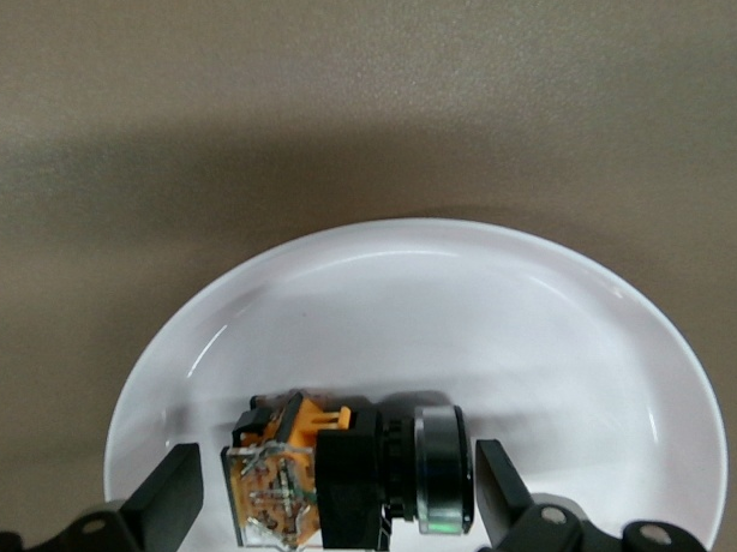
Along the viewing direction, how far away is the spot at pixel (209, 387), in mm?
144mm
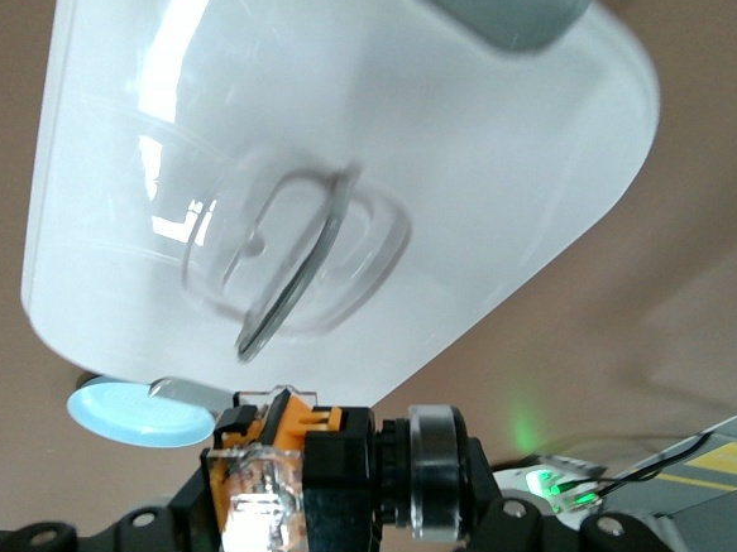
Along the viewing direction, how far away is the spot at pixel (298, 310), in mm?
284mm
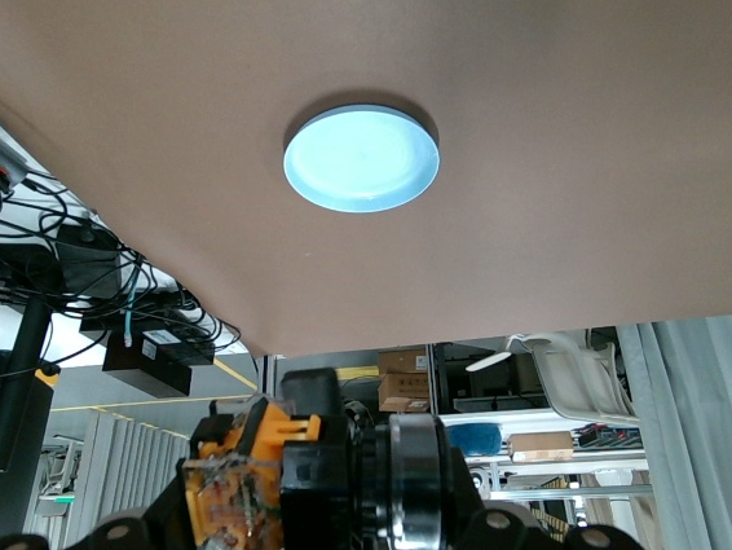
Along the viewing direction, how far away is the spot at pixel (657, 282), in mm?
935mm
